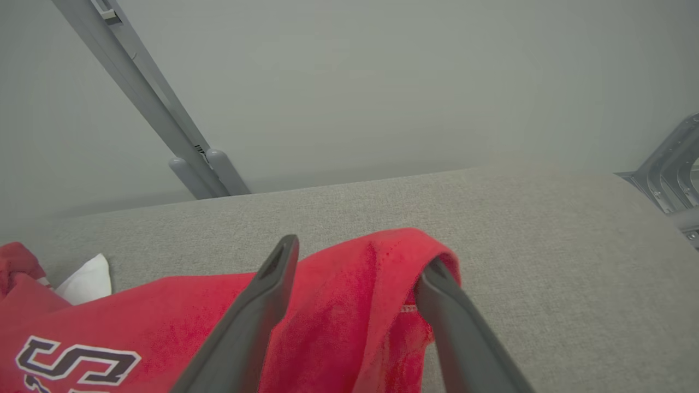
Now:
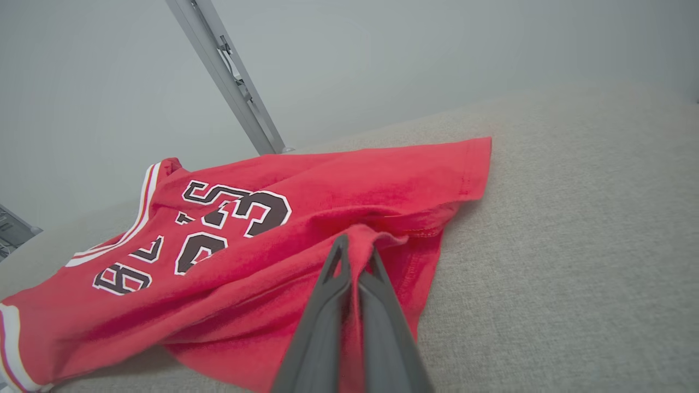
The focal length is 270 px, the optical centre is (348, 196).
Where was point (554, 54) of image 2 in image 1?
[523, 103]
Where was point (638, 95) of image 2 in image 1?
[610, 248]
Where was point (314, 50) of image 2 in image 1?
[242, 46]
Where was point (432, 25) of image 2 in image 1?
[400, 46]
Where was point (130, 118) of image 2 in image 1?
out of view
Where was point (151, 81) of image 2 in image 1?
out of view
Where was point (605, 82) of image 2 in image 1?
[579, 208]
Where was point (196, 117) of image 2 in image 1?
[73, 105]
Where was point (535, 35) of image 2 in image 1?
[511, 80]
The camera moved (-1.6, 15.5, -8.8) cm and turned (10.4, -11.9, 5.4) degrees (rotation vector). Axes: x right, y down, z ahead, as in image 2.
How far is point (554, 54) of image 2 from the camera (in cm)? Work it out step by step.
In image 1: (523, 103)
Lens distortion: too large to triangulate
Depth by eye ~ 49.1 cm
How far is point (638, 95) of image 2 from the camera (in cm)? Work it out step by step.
In image 1: (610, 248)
Lens distortion: too large to triangulate
Depth by eye ~ 25.0 cm
